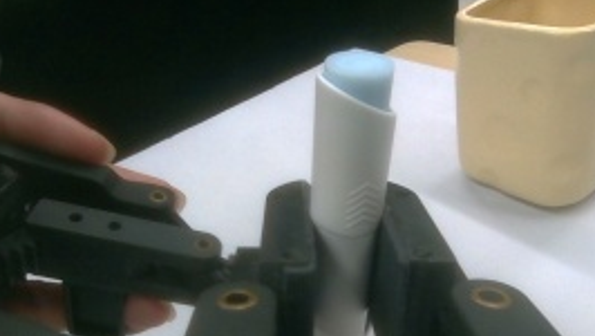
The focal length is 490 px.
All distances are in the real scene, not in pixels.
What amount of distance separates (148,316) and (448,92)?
14.40 inches

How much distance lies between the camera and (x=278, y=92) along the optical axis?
0.513m

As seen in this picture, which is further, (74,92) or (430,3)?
(430,3)

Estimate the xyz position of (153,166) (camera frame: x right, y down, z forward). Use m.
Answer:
(-0.128, -0.001, 0.431)

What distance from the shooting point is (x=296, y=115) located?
0.463 m

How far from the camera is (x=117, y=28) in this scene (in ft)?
1.626

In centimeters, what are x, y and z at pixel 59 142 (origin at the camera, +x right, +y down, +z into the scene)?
(-6.8, -0.7, 13.9)

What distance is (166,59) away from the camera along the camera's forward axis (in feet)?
1.737

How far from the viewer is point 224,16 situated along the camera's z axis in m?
0.571

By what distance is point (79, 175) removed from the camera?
13.5 centimetres

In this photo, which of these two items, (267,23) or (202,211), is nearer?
(202,211)

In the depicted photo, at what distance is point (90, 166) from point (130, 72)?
1.304 ft

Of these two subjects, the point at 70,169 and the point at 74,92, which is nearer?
the point at 70,169

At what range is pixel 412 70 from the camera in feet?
1.645

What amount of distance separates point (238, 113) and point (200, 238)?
1.205 ft

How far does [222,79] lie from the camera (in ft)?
1.892

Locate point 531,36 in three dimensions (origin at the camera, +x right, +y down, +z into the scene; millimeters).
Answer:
(115, -64, 241)

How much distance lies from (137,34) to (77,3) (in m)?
0.062

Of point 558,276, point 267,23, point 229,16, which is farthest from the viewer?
point 267,23

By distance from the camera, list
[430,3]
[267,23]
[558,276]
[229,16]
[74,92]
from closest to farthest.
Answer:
[558,276] < [74,92] < [229,16] < [267,23] < [430,3]

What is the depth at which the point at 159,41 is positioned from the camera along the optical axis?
523 mm

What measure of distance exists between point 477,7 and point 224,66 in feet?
1.141
